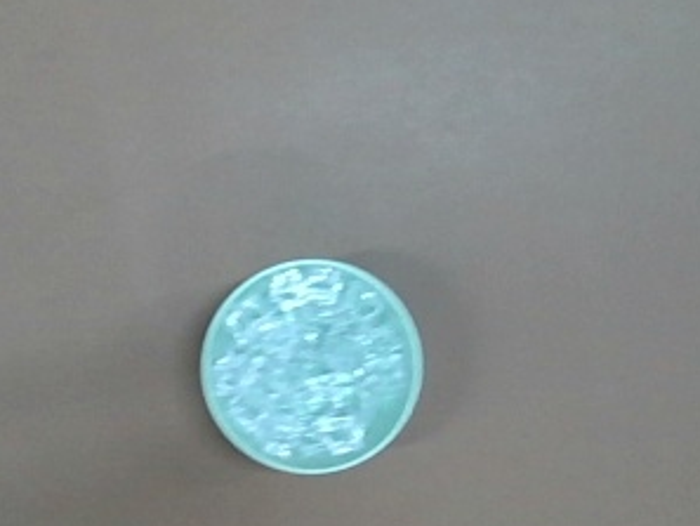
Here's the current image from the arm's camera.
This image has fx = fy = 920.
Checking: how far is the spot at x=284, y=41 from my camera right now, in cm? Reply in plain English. The spot at x=284, y=41 sits about 59.8 cm away.
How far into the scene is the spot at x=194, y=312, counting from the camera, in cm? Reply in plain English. Approximately 60.5 cm.
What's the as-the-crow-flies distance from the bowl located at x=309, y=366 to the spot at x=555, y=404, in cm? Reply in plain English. I get 17.2 cm.
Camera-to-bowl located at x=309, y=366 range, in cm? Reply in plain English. 57.9 cm.
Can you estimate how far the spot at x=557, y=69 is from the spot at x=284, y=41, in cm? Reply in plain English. Approximately 17.7 cm.
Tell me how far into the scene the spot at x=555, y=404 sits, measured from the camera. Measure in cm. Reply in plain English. Estimated at 62.4 cm.
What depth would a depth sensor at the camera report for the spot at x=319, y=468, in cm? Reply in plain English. The spot at x=319, y=468 sits about 57.3 cm away.
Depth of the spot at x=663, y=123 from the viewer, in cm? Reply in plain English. 61.8 cm.
